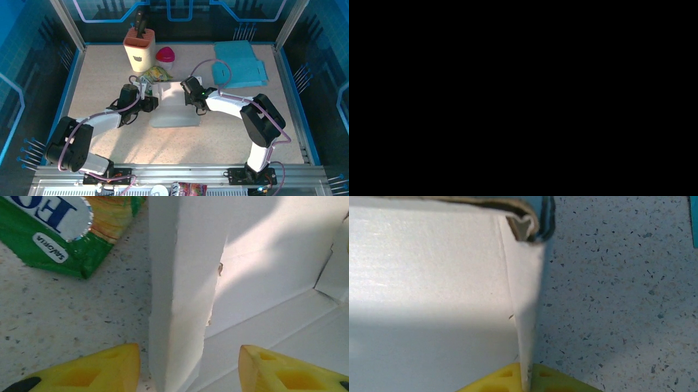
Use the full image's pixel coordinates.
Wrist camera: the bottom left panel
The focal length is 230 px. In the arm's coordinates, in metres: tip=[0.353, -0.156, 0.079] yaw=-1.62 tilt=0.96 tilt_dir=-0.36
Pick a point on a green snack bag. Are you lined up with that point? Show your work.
Green snack bag: pixel (64, 199)
Going straight down, the gripper lands at: (149, 363)
Gap right in the image ≈ -0.069 m
Gap up in the image ≈ 0.093 m
Image right, in the arm's axes = (cos(yaw), sin(yaw)) = (cos(-1.62), sin(-1.62)) = (-0.049, -0.999)
Image up, in the arm's axes = (-sin(yaw), cos(yaw)) = (0.999, -0.049)
Move = gap right × image right + gap up × image up = -0.069 × (-0.049, -0.999) + 0.093 × (0.999, -0.049) = (0.096, 0.064) m
Goal = tip + move = (0.353, -0.156) + (0.096, 0.064) = (0.449, -0.092) m
Distance to move = √(0.096² + 0.064²) = 0.115 m
Lined up (within 0.02 m)? 0.115 ≥ 0.02, so no
